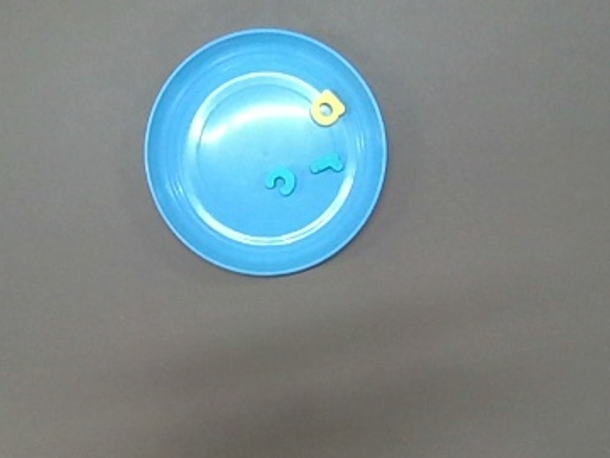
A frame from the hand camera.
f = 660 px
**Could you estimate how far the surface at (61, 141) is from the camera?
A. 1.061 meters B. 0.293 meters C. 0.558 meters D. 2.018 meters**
C

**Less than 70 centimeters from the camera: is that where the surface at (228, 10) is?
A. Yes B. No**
A

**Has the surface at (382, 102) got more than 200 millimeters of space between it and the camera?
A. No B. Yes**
B

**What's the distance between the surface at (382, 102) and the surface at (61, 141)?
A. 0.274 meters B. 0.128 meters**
A

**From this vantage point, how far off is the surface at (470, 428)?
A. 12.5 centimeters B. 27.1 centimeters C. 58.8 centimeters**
C

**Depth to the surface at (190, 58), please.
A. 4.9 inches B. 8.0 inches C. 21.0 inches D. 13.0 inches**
C

